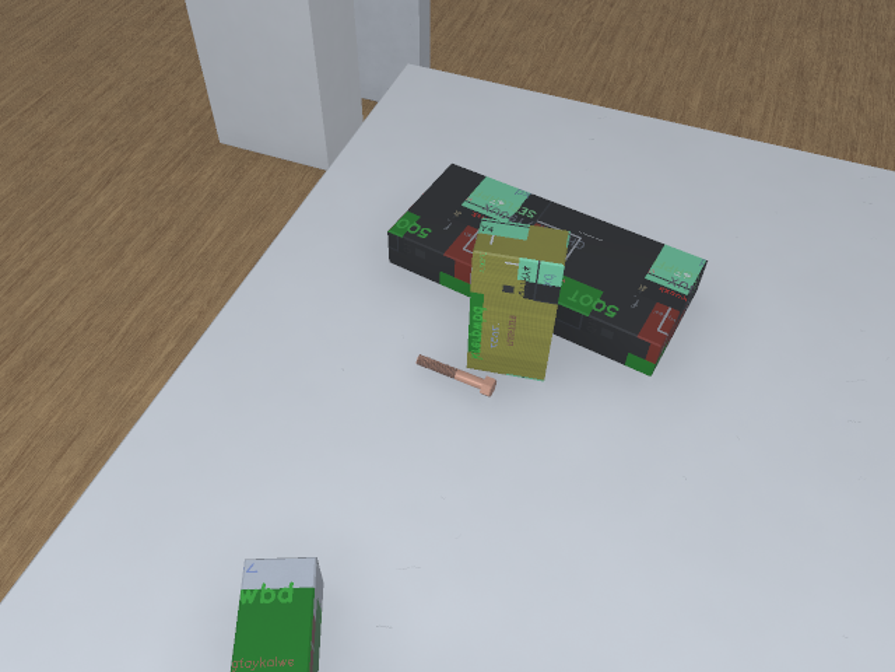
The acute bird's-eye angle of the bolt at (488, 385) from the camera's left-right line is 26 deg.
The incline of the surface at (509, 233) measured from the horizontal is 0 deg.
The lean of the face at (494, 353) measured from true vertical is 0 deg.
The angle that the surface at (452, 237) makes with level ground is 0 deg.
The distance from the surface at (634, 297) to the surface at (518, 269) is 93 millimeters.
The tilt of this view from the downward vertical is 40 deg.
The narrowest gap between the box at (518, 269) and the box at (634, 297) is 9 millimeters.
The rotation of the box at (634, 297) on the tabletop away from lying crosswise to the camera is 31 deg.
